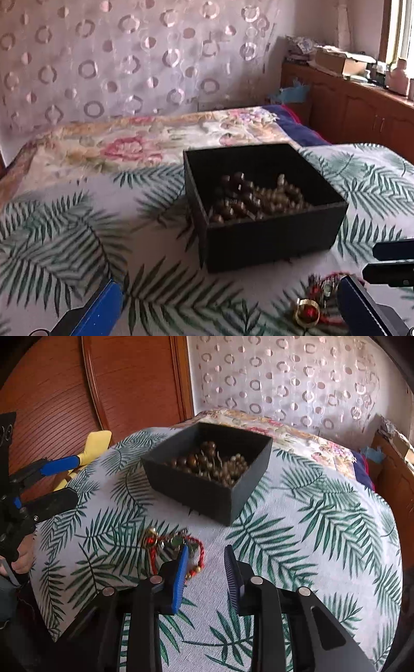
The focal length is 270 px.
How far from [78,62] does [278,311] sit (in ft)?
6.774

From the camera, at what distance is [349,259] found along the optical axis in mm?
219

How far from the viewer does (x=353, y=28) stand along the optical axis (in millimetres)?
1763

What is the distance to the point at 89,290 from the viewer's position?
0.196 metres

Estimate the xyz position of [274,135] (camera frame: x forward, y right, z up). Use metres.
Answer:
(1.224, 0.313, 0.157)

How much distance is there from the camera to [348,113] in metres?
1.547

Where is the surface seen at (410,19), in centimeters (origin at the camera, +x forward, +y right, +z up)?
(131.9, 144.9, 119.6)

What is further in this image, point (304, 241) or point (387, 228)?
point (387, 228)

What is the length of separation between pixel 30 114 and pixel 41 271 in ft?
6.717

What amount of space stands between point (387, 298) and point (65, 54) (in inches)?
84.87

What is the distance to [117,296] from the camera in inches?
4.03

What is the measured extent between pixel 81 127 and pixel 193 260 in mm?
1274

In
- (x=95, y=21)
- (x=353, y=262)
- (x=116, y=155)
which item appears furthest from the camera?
(x=95, y=21)

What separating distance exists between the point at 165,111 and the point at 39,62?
112.0 cm

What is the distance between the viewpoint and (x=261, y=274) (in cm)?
21.2

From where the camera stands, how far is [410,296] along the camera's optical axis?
0.170 m

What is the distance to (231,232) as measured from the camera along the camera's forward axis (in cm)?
19.1

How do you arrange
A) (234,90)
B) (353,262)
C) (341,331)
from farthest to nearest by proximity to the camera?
(234,90) → (353,262) → (341,331)

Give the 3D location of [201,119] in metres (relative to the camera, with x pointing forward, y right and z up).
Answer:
(1.400, -0.031, 0.258)

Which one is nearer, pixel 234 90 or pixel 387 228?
pixel 387 228

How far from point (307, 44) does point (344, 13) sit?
436mm

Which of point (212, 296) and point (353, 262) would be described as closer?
point (212, 296)

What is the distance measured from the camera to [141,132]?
1.268 metres
